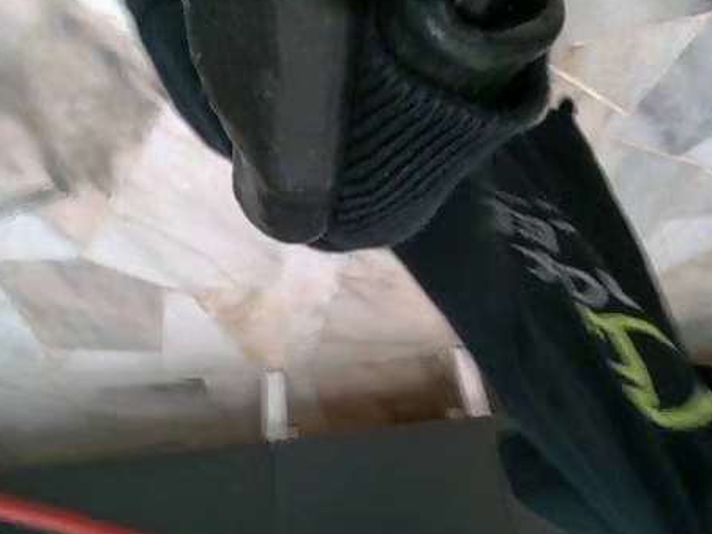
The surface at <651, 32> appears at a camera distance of 87.9 cm.
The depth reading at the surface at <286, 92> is 7.9 cm.
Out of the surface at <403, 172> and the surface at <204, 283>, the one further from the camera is the surface at <204, 283>.
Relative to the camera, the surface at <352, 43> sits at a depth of 7.6 cm.
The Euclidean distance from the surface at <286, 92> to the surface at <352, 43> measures 1.0 cm.
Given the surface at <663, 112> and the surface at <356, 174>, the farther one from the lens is the surface at <663, 112>.
